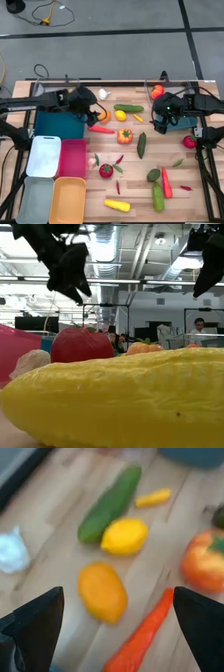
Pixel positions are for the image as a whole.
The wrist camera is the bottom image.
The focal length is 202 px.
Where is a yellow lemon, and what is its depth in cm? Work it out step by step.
Position in the image: (124, 536)
Edge pixels: (105, 530), (144, 543)
Span in the image = √((144 − 105)² + (543 − 530)²) = 41 px
True span ≈ 5.6 cm
Distance = focal length × true span / span in the image = 202 × 5.6 / 41 = 27.6 cm
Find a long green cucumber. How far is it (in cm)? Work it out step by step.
Position in the image: (109, 503)
Edge pixels: (100, 496), (122, 514)
Span in the image = √((122 − 100)² + (514 − 496)²) = 28 px
True span ≈ 4.3 cm
Distance = focal length × true span / span in the image = 202 × 4.3 / 28 = 31.0 cm
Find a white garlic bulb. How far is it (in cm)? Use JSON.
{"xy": [5, 551], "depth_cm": 25.5}
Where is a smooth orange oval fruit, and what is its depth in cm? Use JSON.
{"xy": [102, 591], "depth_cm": 23.3}
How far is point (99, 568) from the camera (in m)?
0.245
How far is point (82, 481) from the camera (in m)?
0.355
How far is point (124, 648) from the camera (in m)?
0.247
